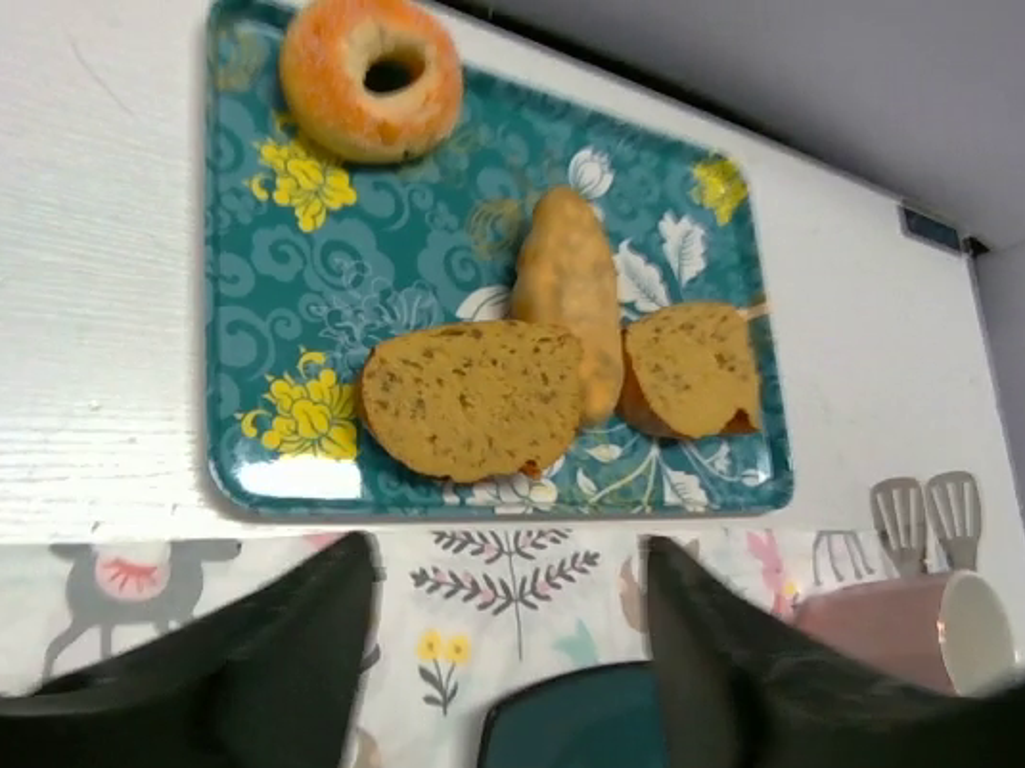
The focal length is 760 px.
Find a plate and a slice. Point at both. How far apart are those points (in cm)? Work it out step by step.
Plate: at (332, 257), depth ≈ 38.0 cm
Slice: at (468, 401), depth ≈ 36.8 cm
Gap across the image ≈ 10.2 cm
Depth gap = 38.0 − 36.8 = 1.2 cm
Total distance = √(gap across the image² + depth gap²) = √(10.2² + 1.2²) = 10.3 cm
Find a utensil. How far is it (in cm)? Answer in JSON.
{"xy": [955, 498], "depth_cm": 65.4}
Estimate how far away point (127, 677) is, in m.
0.077
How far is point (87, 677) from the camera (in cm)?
7.8
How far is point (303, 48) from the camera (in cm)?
35.9
